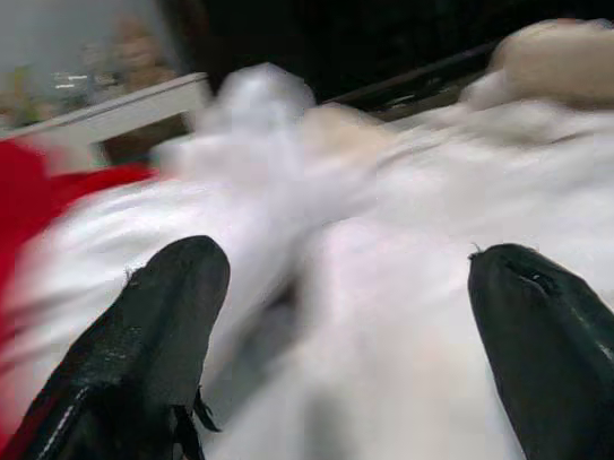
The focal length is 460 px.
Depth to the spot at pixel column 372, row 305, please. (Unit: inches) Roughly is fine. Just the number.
8
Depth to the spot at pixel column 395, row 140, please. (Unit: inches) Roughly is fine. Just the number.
17
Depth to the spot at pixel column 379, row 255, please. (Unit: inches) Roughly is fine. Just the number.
9
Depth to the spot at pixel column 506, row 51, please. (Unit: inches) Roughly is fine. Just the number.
16
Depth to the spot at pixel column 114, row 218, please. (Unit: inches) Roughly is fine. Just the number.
9
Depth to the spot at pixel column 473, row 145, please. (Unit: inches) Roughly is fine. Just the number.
15
